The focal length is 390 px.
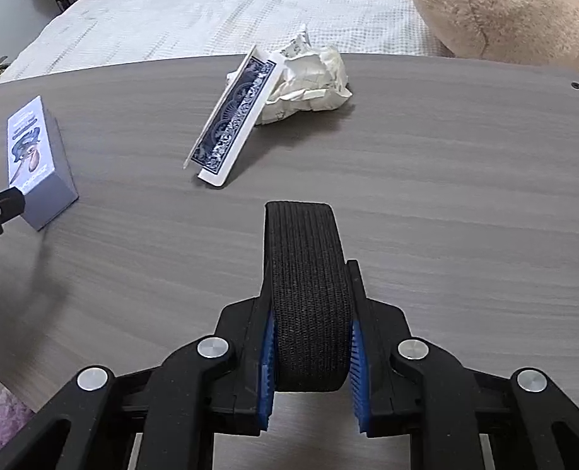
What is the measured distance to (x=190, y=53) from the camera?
52.5cm

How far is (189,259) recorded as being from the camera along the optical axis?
8.07 inches

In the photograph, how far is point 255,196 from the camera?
0.220 meters

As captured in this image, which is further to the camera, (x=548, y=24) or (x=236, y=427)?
(x=548, y=24)

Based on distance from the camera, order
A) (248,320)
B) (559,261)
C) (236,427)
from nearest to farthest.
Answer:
(236,427) → (248,320) → (559,261)

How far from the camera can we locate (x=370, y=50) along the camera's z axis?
0.441 m

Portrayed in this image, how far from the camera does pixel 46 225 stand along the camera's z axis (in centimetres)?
24.6

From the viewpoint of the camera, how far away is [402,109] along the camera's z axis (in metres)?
0.234

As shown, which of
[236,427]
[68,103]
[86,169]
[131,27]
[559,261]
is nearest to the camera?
[236,427]

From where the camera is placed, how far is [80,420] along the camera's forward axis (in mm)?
58

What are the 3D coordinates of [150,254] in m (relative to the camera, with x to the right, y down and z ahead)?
(-0.080, 0.012, 0.213)

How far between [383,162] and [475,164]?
0.178ft

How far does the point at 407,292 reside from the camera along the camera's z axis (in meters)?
0.170

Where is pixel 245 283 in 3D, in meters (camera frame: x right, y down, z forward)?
(-0.022, 0.024, 0.191)

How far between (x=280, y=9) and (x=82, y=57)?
1.330 feet

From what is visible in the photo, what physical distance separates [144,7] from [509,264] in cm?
85.7

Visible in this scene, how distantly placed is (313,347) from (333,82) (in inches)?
7.18

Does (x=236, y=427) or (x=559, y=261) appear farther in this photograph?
(x=559, y=261)

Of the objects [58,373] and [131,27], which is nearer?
[58,373]

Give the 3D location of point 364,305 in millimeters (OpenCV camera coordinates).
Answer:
(19, 19, 99)

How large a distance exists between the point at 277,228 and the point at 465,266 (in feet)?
0.341

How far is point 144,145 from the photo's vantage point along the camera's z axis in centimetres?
26.8

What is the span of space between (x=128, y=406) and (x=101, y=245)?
0.177 meters
